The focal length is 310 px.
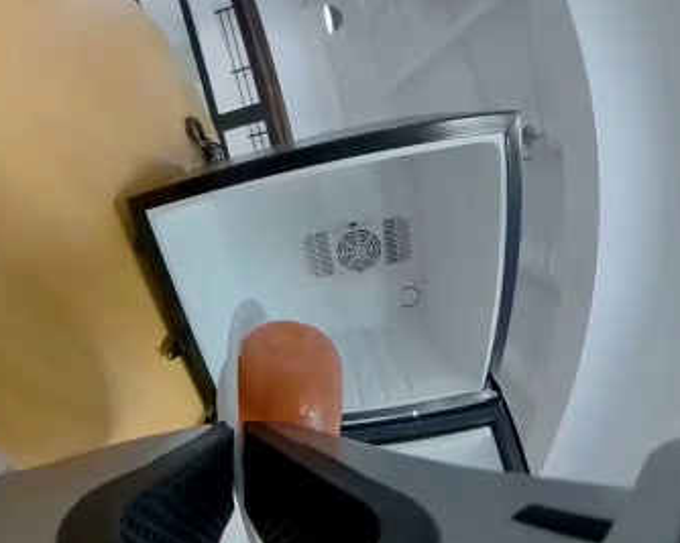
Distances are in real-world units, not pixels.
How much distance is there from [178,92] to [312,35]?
13.328 ft

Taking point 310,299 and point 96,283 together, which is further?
point 310,299

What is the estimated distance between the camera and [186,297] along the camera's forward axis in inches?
14.48

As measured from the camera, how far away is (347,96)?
389.4 cm

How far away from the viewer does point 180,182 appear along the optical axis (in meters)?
0.30

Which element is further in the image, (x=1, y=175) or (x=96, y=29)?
(x=96, y=29)

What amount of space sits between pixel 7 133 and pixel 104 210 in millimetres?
146

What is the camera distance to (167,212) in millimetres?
315

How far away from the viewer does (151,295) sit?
1.188 feet

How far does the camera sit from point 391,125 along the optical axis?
13.04 inches

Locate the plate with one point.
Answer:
[231,375]

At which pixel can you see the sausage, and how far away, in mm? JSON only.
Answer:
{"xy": [290, 375], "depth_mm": 115}

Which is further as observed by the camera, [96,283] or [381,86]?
[381,86]

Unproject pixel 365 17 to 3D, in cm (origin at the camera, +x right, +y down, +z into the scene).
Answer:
(56.3, -336.0, 357.0)

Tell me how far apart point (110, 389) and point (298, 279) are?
0.41 meters

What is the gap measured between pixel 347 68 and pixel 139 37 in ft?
13.42

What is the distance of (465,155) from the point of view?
1.329 ft

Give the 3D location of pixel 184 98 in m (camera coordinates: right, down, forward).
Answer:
(-0.355, -0.436, 0.625)

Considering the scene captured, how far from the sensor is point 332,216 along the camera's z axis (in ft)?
1.84
